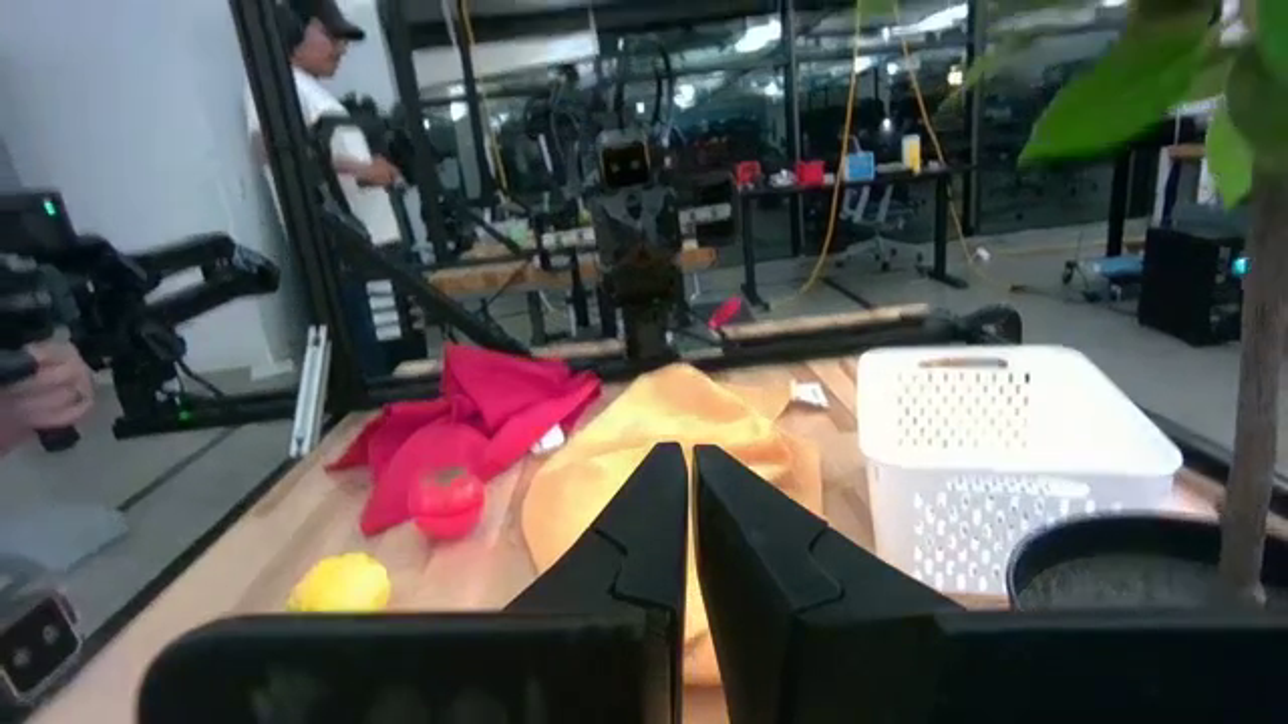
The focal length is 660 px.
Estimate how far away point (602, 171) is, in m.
0.594
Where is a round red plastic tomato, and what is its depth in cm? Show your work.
Position in the image: (445, 503)
Edges: (414, 515), (485, 492)
Size in the image = √((485 - 414)² + (515 - 492)²) = 75 px
Physical size ≈ 5.1 cm
Depth = focal length × physical size / size in the image = 660 × 5.1 / 75 = 44.9 cm
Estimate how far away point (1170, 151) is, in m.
3.235
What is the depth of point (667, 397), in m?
0.659
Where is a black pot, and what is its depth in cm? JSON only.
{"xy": [1107, 562], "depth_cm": 24.8}
